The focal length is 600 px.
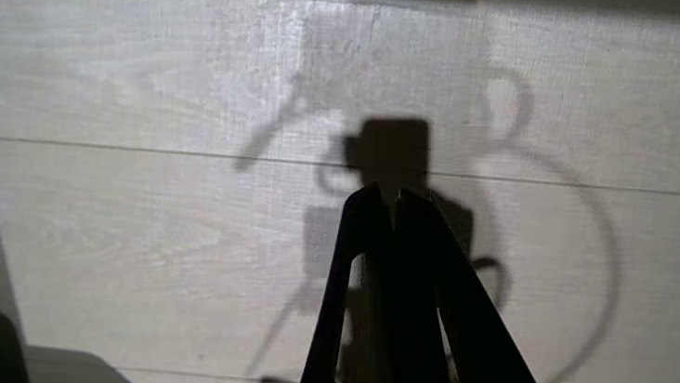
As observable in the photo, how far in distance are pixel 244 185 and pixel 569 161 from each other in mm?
244

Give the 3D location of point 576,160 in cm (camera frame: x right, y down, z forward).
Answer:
(17.5, -2.3, 44.4)

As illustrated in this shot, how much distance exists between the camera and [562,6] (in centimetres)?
41.4

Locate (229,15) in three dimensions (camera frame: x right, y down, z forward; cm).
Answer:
(-7.7, -12.2, 42.3)

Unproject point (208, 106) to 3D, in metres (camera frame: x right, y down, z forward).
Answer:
(-0.096, -0.062, 0.441)

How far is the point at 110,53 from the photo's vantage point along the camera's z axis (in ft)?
1.420

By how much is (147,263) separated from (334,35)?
0.231 metres

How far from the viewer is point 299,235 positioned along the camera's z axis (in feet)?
1.535

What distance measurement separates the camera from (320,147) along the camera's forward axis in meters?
0.447

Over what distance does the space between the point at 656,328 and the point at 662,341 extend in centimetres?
1.4

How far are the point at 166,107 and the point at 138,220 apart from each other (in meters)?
0.094

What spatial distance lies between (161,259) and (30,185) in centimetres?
11.4

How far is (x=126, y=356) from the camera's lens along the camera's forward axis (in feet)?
1.656

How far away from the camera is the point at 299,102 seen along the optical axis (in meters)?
0.438

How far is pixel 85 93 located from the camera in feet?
1.450

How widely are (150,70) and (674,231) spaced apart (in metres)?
0.411

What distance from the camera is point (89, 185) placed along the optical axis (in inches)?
18.17

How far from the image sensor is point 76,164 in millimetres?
458
